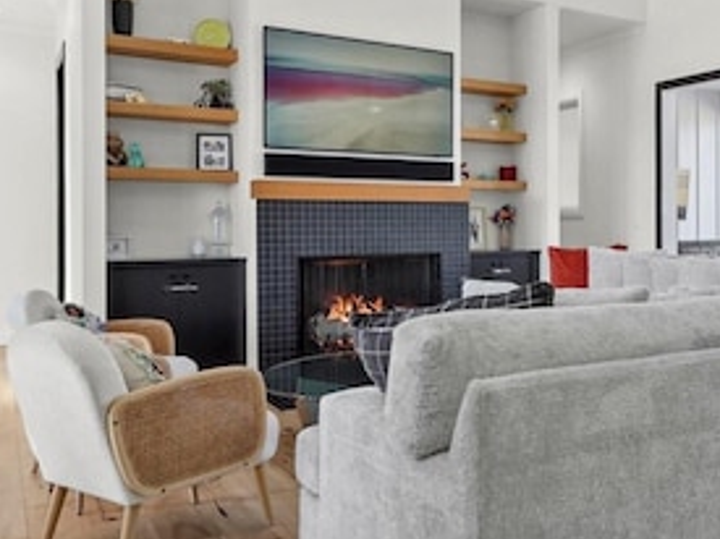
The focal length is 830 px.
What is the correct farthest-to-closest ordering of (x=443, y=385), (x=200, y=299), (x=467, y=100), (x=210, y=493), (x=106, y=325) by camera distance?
(x=467, y=100) > (x=200, y=299) > (x=106, y=325) > (x=210, y=493) > (x=443, y=385)

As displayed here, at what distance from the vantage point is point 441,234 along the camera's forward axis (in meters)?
5.84

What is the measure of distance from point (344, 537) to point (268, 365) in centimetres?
328

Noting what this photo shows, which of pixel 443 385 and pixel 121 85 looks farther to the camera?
pixel 121 85

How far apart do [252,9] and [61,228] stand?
2788 millimetres

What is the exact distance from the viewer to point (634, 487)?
66.7 inches

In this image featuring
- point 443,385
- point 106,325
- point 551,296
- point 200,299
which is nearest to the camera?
point 443,385

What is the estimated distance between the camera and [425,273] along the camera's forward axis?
5.88 m

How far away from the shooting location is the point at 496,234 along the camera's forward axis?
672cm

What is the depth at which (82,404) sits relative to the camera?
8.54 ft

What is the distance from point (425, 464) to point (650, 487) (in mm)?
479

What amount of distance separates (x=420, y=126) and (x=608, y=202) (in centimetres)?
225

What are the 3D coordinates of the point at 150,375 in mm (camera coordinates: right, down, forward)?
(-633, 326, 2897)

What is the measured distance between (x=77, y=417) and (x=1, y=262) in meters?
5.32

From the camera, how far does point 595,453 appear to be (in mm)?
1652

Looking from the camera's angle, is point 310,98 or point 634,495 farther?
point 310,98

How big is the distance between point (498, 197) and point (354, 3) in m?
2.06

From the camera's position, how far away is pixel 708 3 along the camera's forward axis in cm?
591

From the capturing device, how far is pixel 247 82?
530 cm

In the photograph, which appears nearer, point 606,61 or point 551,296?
point 551,296

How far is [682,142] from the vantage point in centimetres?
784

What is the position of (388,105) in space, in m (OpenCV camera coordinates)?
(0.21, -1.11, 5.65)

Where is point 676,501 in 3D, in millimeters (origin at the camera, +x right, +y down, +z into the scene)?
(682, 502, 1737)
